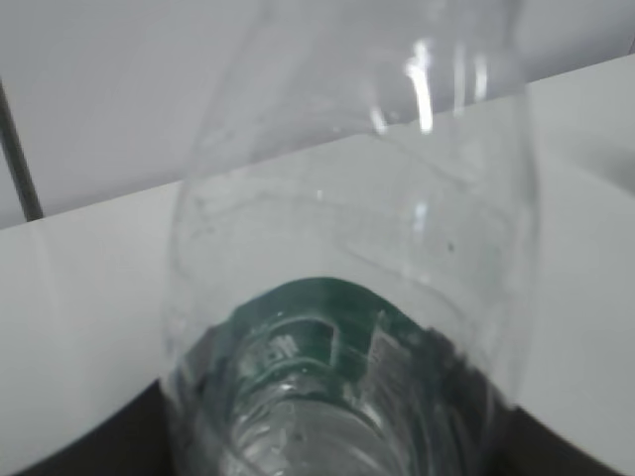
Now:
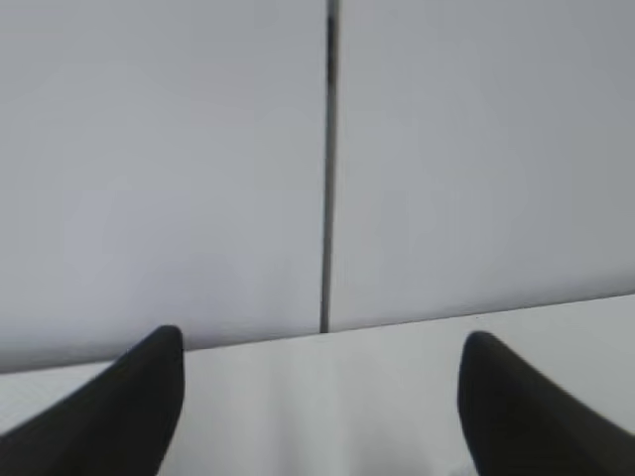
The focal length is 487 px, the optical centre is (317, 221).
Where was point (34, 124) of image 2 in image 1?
out of view
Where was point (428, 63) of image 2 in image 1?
out of view
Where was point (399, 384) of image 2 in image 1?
[199, 234]
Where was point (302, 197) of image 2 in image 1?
out of view
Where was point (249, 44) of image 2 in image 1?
out of view
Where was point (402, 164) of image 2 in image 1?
out of view
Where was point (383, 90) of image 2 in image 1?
out of view
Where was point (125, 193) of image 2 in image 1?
out of view
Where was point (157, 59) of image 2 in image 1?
out of view
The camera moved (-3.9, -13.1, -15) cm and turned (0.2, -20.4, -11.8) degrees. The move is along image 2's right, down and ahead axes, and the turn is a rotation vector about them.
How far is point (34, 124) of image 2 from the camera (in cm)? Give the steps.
Same point in image 1: out of view, so can't triangulate
Depth by eye ≈ 27.9 cm
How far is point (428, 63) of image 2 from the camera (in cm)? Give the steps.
Same point in image 1: out of view, so can't triangulate
Depth by eye ≈ 30.3 cm
